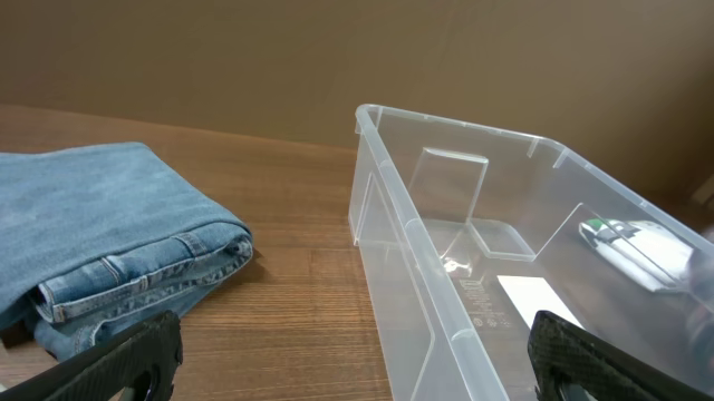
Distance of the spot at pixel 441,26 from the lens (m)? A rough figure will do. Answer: 0.54 metres.
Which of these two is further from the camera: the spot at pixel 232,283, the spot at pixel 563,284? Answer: The spot at pixel 563,284.
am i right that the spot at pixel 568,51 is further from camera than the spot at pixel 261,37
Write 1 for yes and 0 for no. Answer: 1
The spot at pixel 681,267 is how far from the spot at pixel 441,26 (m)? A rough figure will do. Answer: 0.43 metres.
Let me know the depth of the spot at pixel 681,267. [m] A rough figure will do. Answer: 0.31 metres.
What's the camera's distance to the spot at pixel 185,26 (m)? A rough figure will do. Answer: 0.49 metres.
